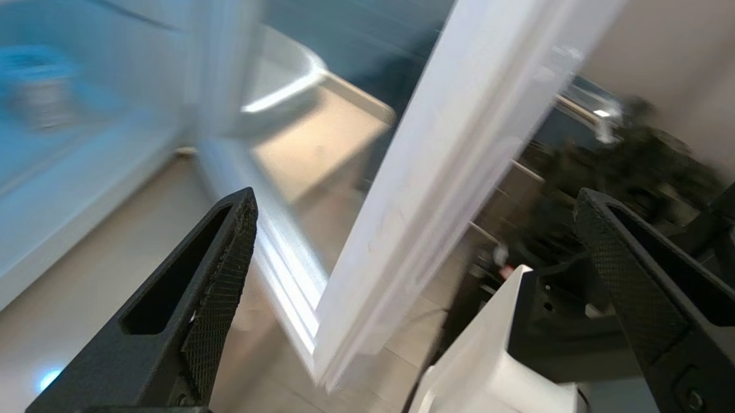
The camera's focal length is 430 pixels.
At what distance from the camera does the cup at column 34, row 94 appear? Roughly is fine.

about 18 in

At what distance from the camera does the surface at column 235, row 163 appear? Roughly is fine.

about 23 in

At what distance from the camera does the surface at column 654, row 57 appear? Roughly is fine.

about 75 in

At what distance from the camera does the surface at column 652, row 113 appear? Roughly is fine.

about 78 in

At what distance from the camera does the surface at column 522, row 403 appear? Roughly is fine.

about 11 in

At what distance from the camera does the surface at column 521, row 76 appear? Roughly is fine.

about 8 in

